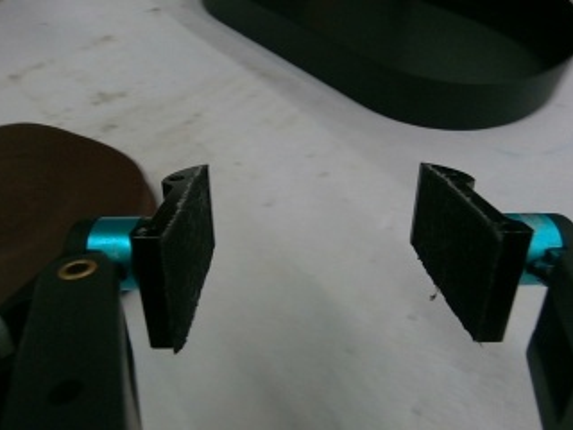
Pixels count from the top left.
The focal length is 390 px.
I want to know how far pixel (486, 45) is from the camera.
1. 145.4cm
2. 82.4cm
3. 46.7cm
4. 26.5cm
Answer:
4.
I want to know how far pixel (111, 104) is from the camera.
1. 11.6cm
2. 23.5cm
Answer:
2.
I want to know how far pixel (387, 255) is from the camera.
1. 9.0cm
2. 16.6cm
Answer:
2.
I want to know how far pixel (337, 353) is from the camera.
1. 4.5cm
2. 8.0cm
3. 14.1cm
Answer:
3.
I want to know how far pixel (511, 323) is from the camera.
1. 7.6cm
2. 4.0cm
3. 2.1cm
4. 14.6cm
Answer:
4.
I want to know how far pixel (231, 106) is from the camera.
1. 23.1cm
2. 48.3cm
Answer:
1.
